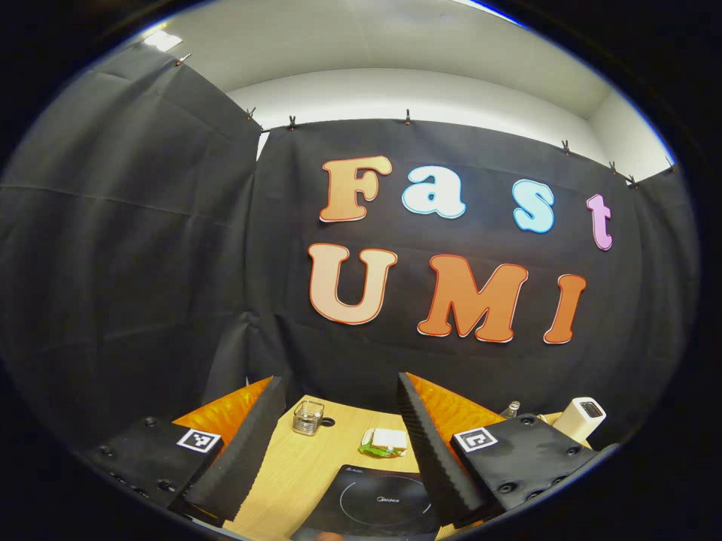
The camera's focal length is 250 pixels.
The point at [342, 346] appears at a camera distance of 88.6 cm.
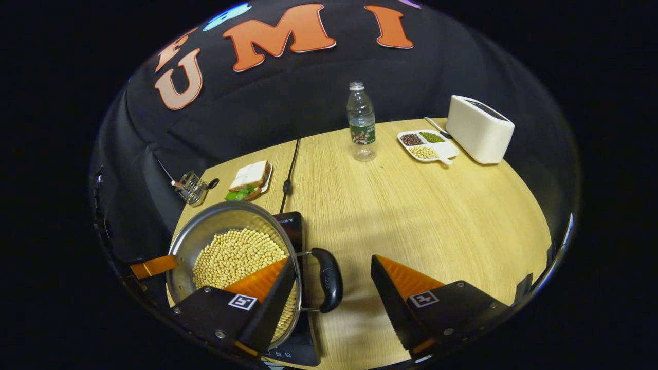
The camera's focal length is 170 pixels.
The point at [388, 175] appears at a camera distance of 35.2 cm.
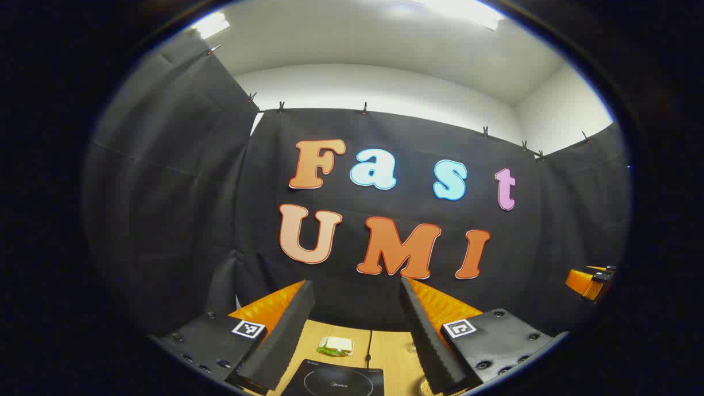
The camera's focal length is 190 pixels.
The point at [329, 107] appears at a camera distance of 102.1 cm.
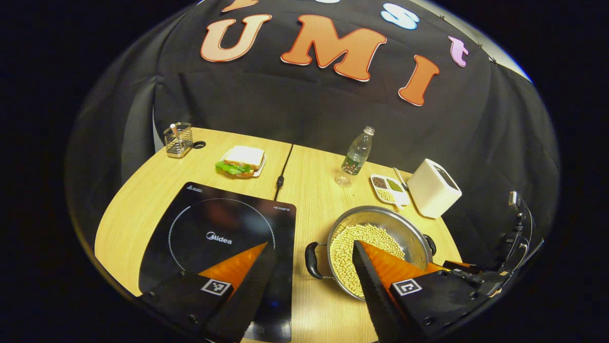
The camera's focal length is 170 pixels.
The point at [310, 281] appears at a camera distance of 24.7 cm.
